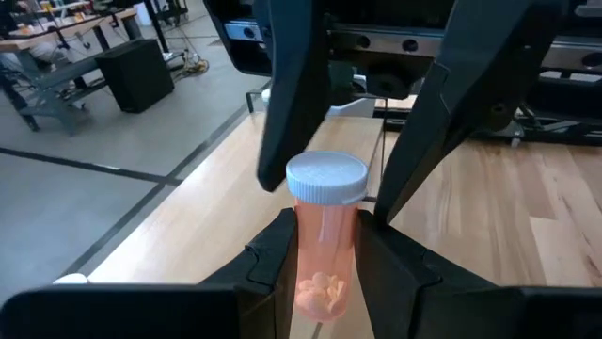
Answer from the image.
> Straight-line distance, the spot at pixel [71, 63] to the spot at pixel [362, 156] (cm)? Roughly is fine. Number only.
370
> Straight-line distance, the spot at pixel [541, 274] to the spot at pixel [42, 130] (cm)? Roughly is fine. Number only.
397
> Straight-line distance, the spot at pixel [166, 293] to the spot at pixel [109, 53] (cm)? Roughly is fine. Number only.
349
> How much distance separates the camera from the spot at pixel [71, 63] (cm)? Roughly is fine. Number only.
298
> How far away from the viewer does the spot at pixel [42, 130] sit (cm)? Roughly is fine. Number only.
302
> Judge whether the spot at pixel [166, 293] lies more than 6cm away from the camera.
No.
